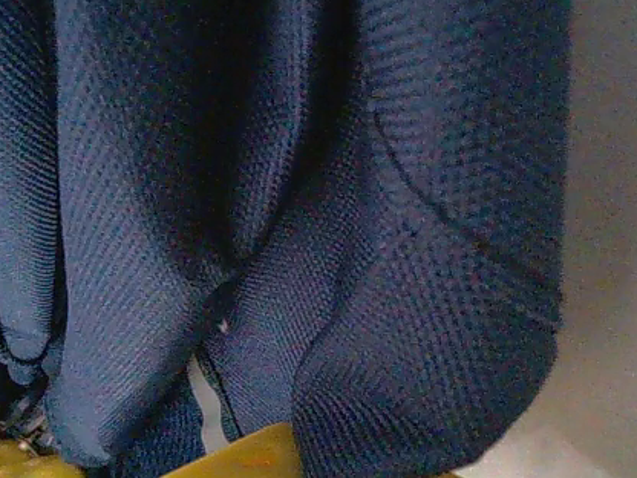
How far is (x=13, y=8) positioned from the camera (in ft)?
0.316

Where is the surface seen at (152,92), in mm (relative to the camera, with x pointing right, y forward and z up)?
(-23, 84, 20)

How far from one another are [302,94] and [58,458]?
192 mm

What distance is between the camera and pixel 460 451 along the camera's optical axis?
7.5cm

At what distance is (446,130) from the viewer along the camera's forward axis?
0.216 ft

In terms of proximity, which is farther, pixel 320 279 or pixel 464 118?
pixel 320 279

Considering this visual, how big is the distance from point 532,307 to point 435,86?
27mm

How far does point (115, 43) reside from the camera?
0.081 m

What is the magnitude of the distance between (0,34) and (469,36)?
0.077 metres

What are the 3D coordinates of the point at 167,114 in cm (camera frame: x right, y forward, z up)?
(-2.2, 8.6, 1.8)

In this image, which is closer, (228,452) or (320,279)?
(228,452)

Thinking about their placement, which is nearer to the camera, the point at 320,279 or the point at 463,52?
the point at 463,52

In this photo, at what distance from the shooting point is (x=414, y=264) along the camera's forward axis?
0.071 metres

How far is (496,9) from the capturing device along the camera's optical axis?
0.062m

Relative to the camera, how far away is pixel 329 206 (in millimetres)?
96

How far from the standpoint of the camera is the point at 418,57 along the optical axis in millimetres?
65

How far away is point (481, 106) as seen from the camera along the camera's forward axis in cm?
6.4

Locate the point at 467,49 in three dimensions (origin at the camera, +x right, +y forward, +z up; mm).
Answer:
(16, 63, 20)

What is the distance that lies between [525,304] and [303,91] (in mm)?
41
